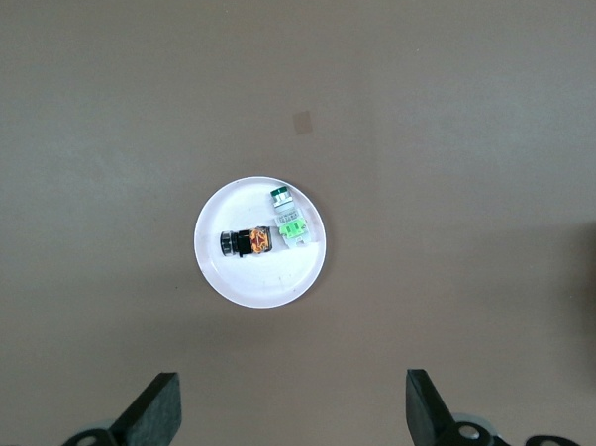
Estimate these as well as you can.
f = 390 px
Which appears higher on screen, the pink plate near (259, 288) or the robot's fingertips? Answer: the pink plate near (259, 288)
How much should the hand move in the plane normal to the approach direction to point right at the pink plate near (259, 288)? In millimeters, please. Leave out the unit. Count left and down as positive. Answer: [78, 49]
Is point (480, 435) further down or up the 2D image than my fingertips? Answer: down
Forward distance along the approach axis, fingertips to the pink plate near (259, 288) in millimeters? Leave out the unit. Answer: 388
